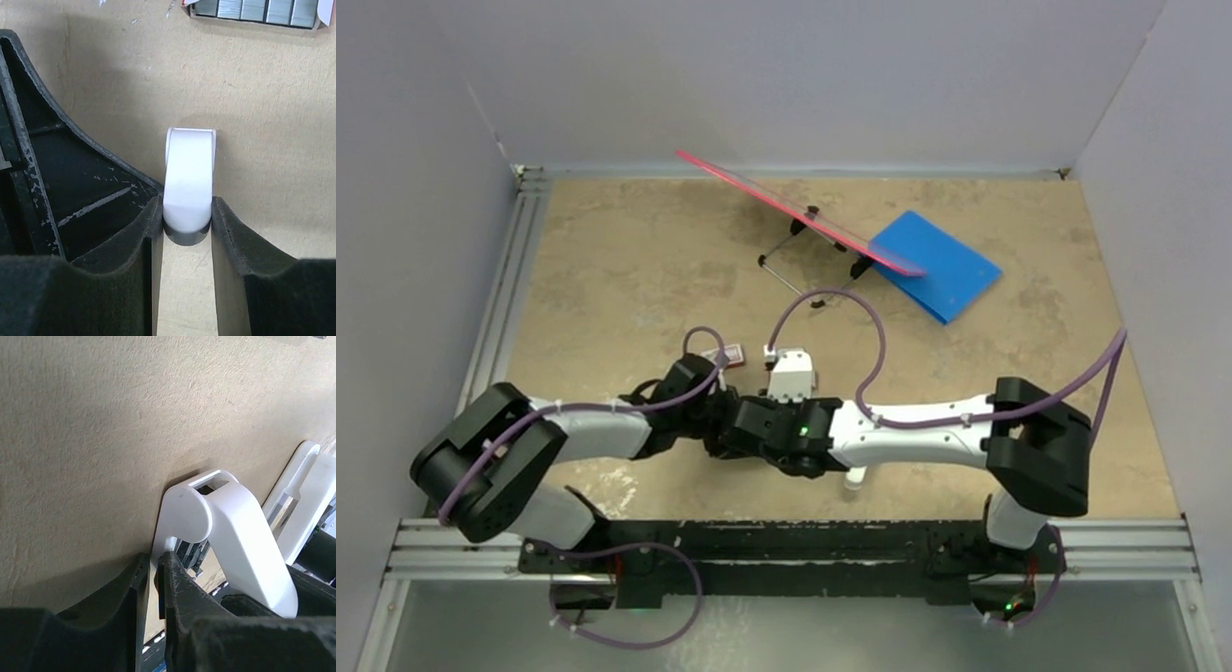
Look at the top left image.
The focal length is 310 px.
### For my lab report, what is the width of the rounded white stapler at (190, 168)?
2.2 cm

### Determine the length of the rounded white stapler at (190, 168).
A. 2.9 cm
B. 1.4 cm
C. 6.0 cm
C. 6.0 cm

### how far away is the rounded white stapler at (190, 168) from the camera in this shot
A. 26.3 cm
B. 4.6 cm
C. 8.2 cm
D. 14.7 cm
D. 14.7 cm

